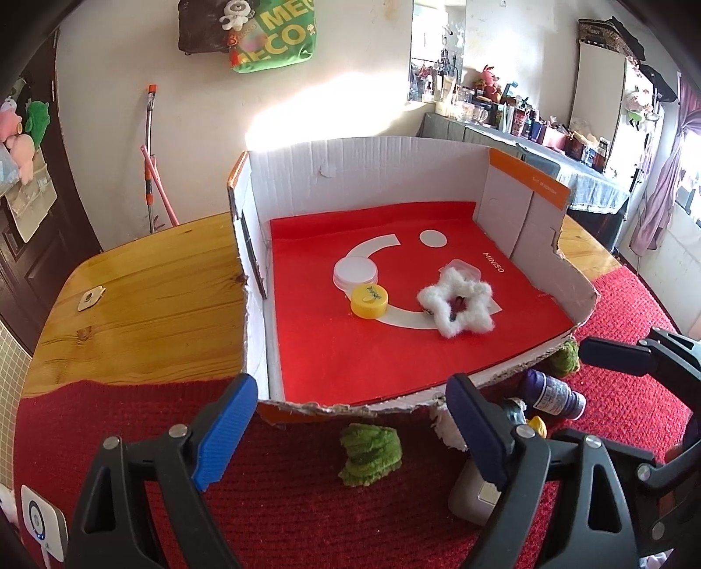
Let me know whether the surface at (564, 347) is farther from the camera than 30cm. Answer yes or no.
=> no
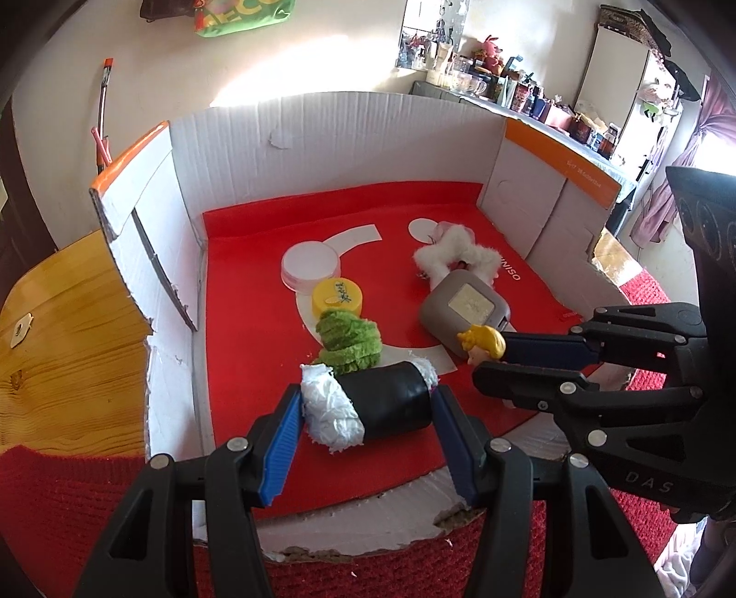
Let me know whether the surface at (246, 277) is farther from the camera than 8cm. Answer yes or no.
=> yes
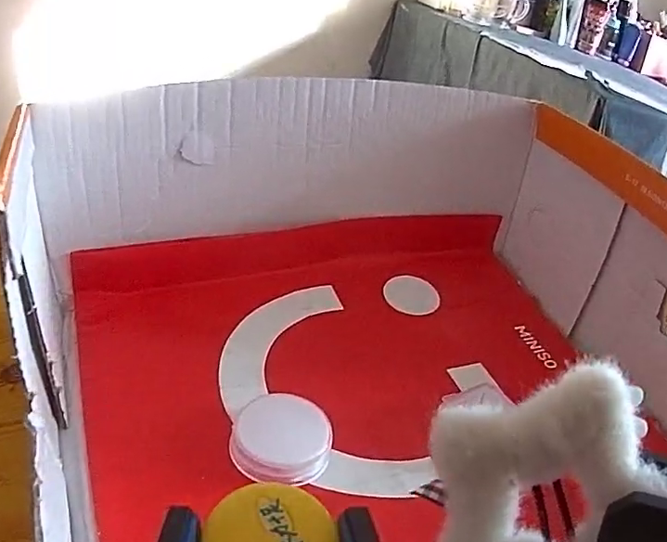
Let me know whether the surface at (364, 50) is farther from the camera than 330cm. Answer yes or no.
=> no
